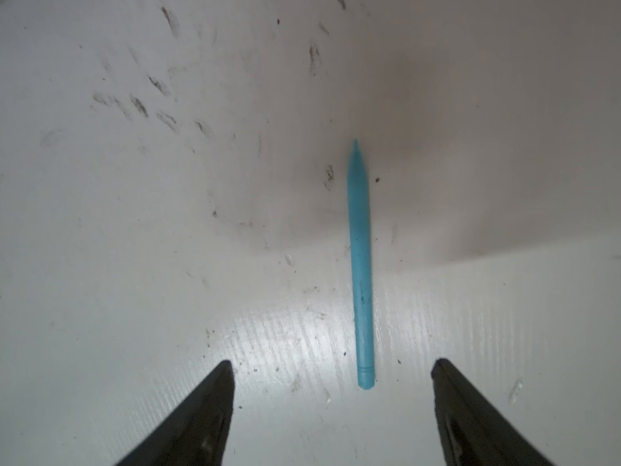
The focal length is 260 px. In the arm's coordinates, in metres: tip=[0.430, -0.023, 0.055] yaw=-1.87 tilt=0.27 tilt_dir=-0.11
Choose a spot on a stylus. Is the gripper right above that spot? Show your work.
Stylus: pixel (360, 262)
Spot straight below the gripper: (331, 320)
Offset right in the image ≈ 0.014 m
Offset up in the image ≈ 0.029 m
Image right, in the arm's axes = (cos(yaw), sin(yaw)) = (cos(-1.87), sin(-1.87)) = (-0.295, -0.956)
Image up, in the arm's axes = (-sin(yaw), cos(yaw)) = (0.956, -0.295)
Move = offset right × image right + offset up × image up = 0.014 × (-0.295, -0.956) + 0.029 × (0.956, -0.295) = (0.024, -0.022) m
Goal = tip + move = (0.430, -0.023) + (0.024, -0.022) = (0.454, -0.045) m
Distance to move = √(0.024² + (-0.022)²) = 0.033 m
Lined up (within 0.02 m)? 0.033 ≥ 0.02, so no
